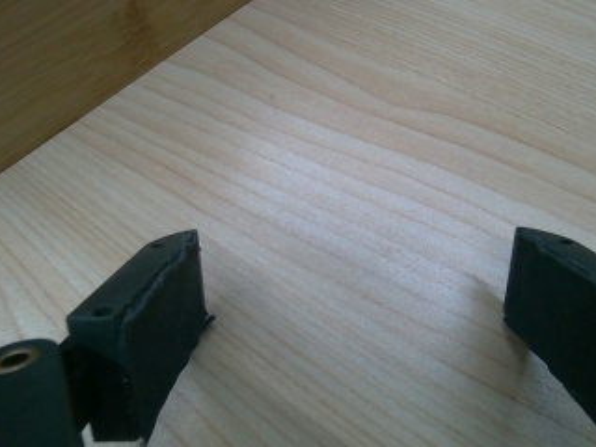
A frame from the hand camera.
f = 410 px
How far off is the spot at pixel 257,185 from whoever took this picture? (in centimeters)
12.1 cm
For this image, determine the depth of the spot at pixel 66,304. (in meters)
0.106 m
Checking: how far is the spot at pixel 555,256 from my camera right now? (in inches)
2.8 in
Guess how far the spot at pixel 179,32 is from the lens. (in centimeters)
14.9 cm
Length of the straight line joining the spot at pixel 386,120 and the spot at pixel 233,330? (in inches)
3.2 in
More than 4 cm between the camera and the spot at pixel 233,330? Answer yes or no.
yes
